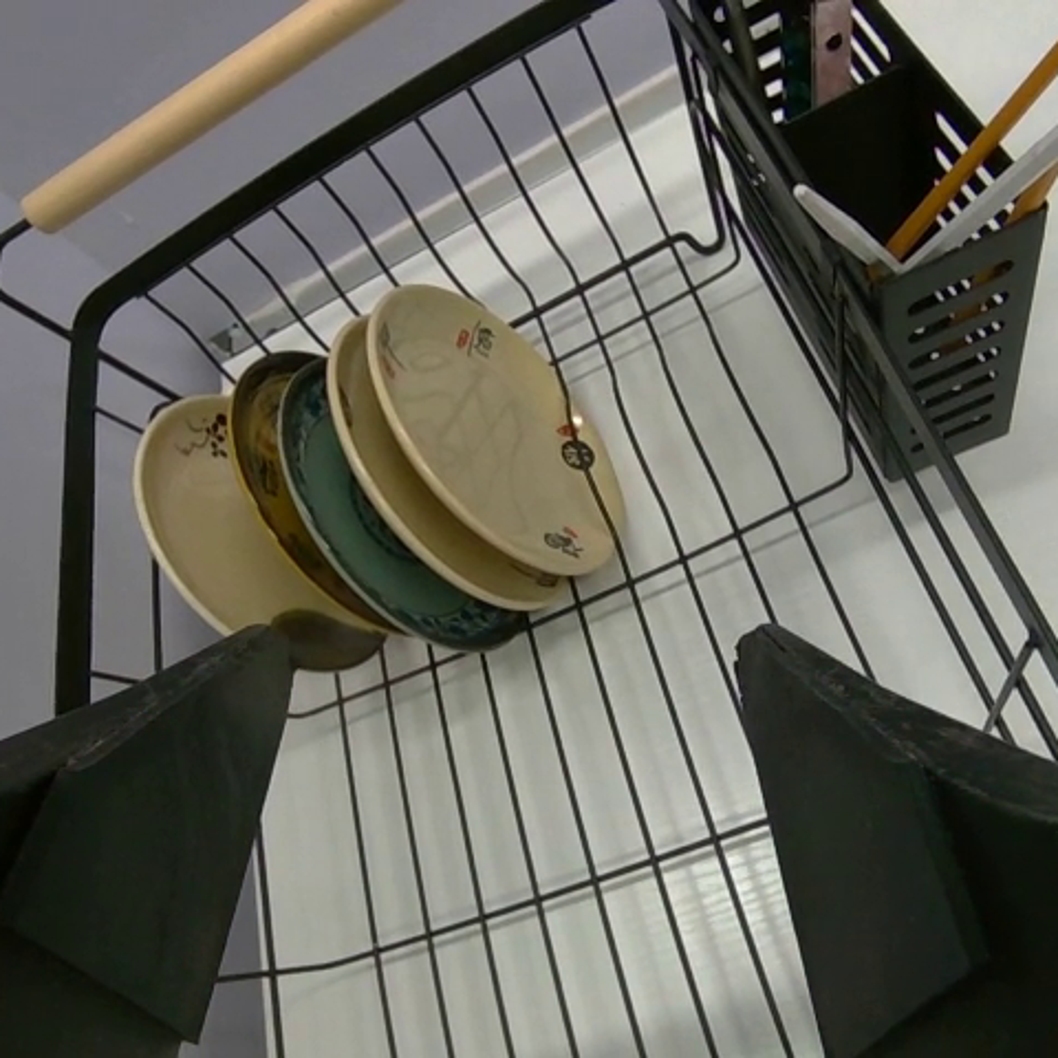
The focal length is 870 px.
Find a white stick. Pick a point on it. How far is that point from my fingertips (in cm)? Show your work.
Where the fingertips would meet: at (507, 635), depth ≈ 14.9 cm
White stick: at (827, 214), depth ≈ 22.9 cm
Ahead = object depth - fingertip depth = 22.9 - 14.9 = 8.0 cm
Right of the fingertips ≈ 8.2 cm
Down from the fingertips ≈ -10.3 cm
Distance = √(ahead² + right² + down²) = √(8.0² + 8.2² + (-10.3)²) = 15.4 cm
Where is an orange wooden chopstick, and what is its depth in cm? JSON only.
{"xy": [979, 144], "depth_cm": 22.4}
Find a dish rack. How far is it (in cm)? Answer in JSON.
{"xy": [519, 854], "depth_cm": 38.2}
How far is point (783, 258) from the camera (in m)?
0.34
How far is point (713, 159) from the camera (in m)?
0.40
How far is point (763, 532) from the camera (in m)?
0.39
